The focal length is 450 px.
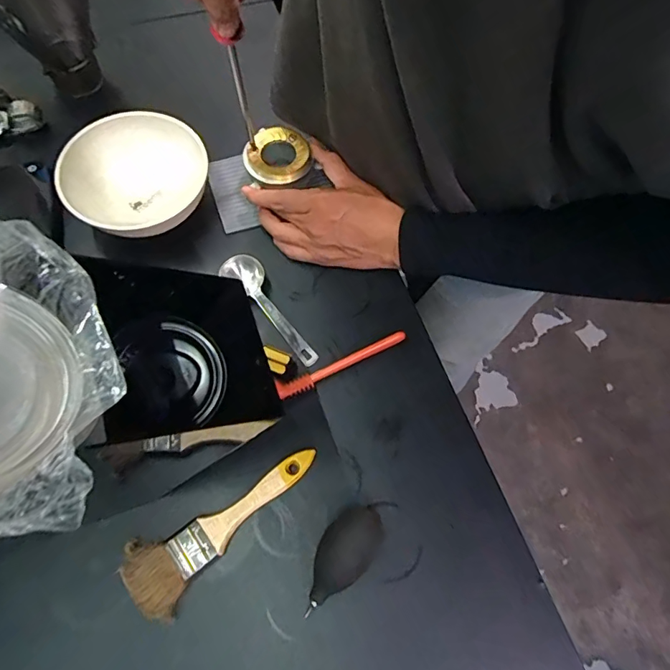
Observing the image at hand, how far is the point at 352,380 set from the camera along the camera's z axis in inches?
17.13

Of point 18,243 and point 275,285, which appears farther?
point 275,285

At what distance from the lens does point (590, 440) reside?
4.503 ft

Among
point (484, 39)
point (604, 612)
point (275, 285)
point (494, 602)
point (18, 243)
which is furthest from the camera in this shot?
point (604, 612)

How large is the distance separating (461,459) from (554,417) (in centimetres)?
115.1

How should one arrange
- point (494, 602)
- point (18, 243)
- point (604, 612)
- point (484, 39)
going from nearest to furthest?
point (484, 39), point (18, 243), point (494, 602), point (604, 612)

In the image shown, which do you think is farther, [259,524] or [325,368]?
[325,368]

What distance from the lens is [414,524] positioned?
387mm

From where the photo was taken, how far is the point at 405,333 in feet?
1.471

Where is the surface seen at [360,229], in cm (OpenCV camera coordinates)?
(2.5, -10.2, 43.8)

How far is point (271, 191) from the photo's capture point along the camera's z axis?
44.6cm

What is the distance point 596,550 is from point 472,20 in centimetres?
148.2

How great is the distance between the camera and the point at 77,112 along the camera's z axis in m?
0.563

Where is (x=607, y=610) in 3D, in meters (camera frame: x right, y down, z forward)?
(0.748, 0.754, 1.246)

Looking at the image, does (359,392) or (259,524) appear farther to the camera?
(359,392)

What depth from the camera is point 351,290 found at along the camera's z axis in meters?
0.474

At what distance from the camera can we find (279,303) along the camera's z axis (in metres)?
0.464

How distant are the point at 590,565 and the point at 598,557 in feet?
0.118

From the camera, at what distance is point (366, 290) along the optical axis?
1.551 feet

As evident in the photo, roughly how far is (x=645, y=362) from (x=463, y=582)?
1.427 meters

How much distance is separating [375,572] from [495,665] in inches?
4.56

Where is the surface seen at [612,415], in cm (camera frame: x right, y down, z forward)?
(84.3, 24.5, 138.2)

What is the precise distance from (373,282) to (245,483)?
23.2cm
